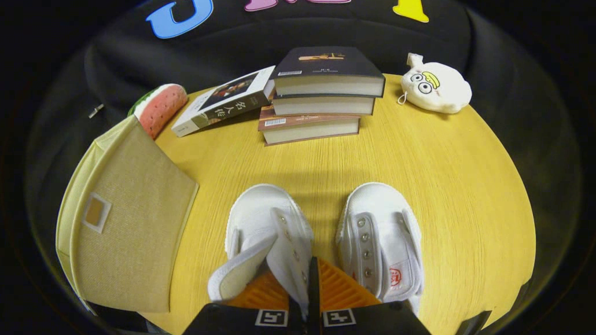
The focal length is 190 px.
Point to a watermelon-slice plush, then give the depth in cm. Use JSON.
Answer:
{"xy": [162, 106], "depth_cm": 43.5}

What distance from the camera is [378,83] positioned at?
247 mm

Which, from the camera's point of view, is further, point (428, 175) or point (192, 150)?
point (192, 150)

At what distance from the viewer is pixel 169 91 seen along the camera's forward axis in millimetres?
455

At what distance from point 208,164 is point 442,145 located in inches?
17.86

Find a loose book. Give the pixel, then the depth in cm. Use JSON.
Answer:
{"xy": [222, 106], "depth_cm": 35.3}

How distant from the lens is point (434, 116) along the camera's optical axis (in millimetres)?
353

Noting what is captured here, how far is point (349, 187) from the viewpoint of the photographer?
0.850 feet

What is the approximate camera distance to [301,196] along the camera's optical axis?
261mm

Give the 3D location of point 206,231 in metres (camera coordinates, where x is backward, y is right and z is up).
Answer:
(-0.245, -0.138, -0.105)

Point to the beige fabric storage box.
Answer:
(124, 230)

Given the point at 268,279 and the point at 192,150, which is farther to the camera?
the point at 192,150

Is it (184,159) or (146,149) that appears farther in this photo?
(184,159)

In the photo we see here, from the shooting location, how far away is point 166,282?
176 mm

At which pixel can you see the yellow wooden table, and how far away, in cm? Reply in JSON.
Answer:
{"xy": [440, 166], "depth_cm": 25.9}

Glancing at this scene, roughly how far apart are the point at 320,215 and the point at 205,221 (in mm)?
176

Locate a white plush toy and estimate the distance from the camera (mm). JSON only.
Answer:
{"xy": [434, 88], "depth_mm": 306}

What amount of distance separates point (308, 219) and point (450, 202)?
22.0 centimetres

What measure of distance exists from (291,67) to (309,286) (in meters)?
0.344

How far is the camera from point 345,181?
0.267 m

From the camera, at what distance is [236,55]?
23.02 inches

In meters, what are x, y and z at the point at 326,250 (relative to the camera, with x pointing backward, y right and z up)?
(-0.205, 0.033, -0.113)
